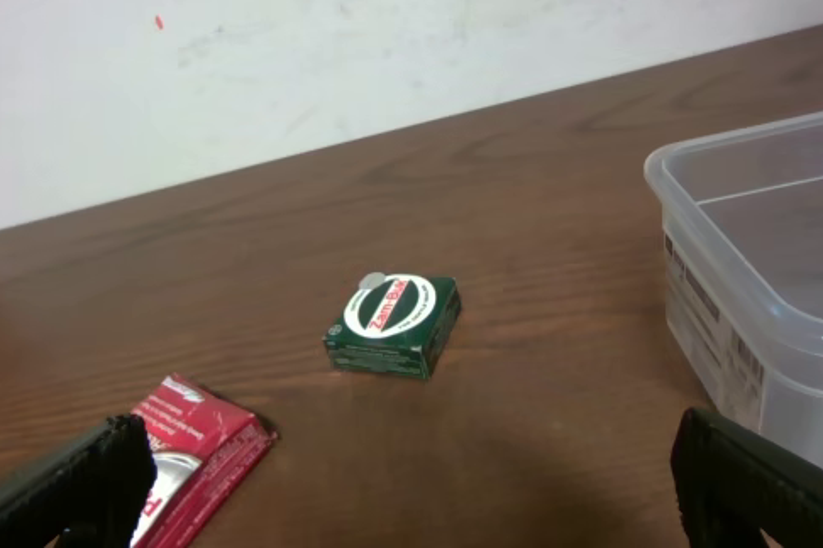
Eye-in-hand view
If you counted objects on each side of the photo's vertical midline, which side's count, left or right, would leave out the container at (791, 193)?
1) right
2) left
2)

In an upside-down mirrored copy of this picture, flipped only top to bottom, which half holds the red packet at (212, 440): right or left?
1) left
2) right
1)

